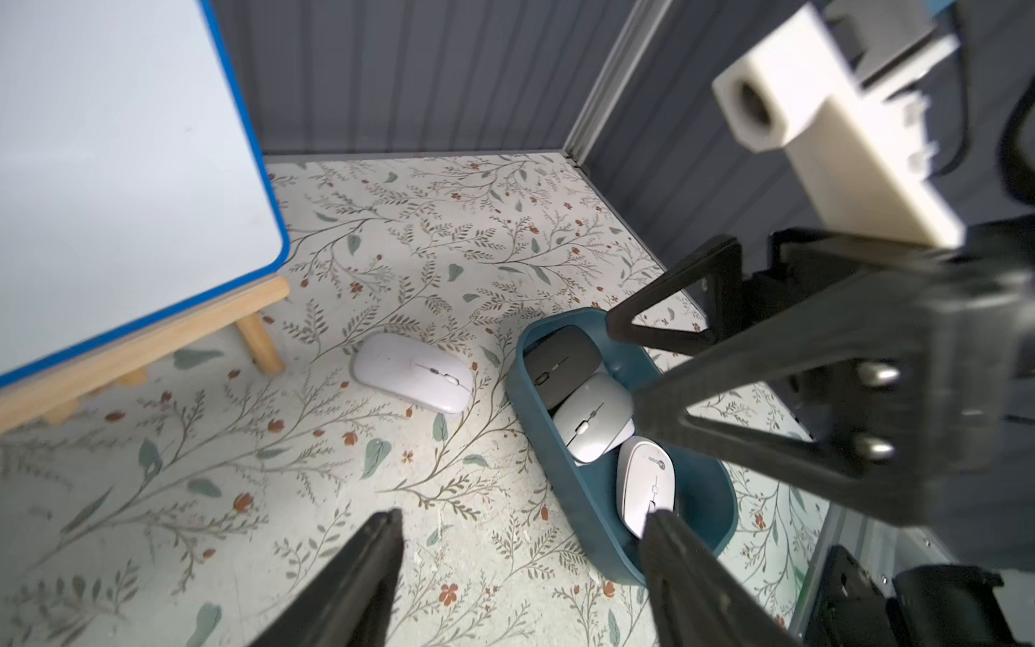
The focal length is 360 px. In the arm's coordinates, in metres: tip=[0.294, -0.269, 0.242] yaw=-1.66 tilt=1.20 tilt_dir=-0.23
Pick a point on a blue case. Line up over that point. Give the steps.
Blue case: at (584, 486)
Going straight down, the gripper lands at: (403, 606)
Error right in the image ≈ 0.118 m
Error up in the image ≈ 0.072 m
Image right, in the arm's axes = (cos(yaw), sin(yaw)) = (cos(-1.66), sin(-1.66)) = (-0.089, -0.996)
Image up, in the arm's axes = (-sin(yaw), cos(yaw)) = (0.996, -0.089)
Move = error right × image right + error up × image up = 0.118 × (-0.089, -0.996) + 0.072 × (0.996, -0.089) = (0.061, -0.124) m
Goal = tip + move = (0.294, -0.269) + (0.061, -0.124) = (0.355, -0.393) m
Distance to move = √(0.061² + (-0.124)²) = 0.138 m
Lined up to begin with (within 0.02 m)? 0.138 ≥ 0.02, so no
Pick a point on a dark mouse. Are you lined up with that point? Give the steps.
Dark mouse: at (562, 362)
Going straight down, the gripper lands at: (403, 606)
Error right in the image ≈ 0.116 m
Error up in the image ≈ 0.190 m
Image right, in the arm's axes = (cos(yaw), sin(yaw)) = (cos(-1.66), sin(-1.66)) = (-0.089, -0.996)
Image up, in the arm's axes = (-sin(yaw), cos(yaw)) = (0.996, -0.089)
Move = error right × image right + error up × image up = 0.116 × (-0.089, -0.996) + 0.190 × (0.996, -0.089) = (0.179, -0.132) m
Goal = tip + move = (0.294, -0.269) + (0.179, -0.132) = (0.473, -0.401) m
Distance to move = √(0.179² + (-0.132)²) = 0.222 m
Lined up (within 0.02 m)? 0.222 ≥ 0.02, so no
